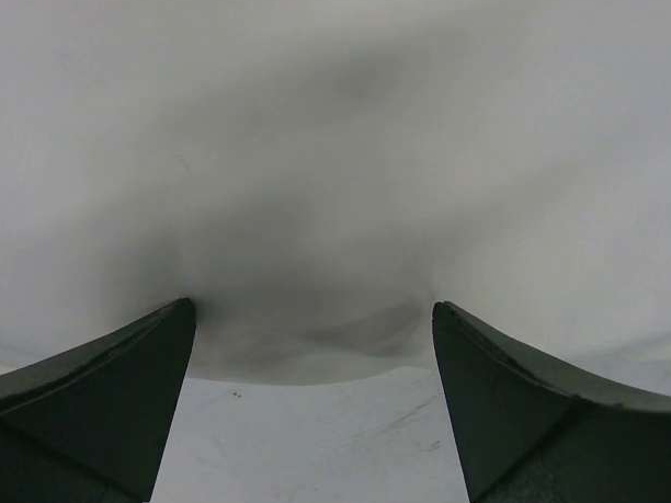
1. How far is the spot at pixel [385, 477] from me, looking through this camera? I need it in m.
about 0.287 m
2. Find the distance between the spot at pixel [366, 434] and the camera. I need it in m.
about 0.275 m
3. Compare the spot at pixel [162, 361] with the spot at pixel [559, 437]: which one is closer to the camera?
the spot at pixel [559, 437]
